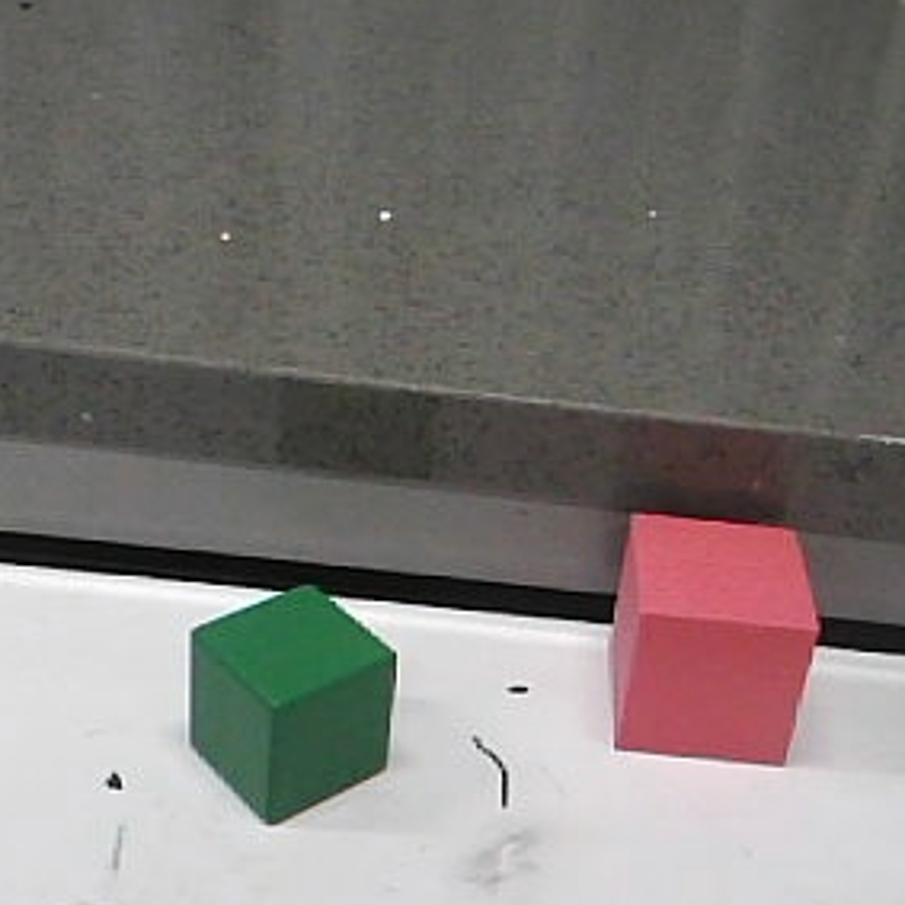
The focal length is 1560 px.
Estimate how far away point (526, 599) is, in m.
0.604
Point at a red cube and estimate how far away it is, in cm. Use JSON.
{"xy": [714, 634], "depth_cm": 51.1}
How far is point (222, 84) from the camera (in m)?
0.802
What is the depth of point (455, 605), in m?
0.606
